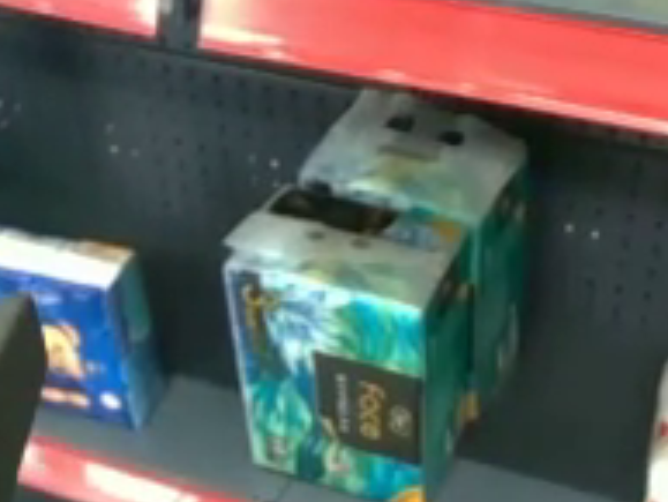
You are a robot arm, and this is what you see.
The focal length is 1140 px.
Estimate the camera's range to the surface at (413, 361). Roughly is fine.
27 in
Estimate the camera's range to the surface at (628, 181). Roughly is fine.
32 in
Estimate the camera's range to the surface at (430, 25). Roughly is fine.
20 in
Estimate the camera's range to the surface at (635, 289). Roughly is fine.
34 in
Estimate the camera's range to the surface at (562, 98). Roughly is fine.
19 in
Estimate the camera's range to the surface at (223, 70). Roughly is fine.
35 in
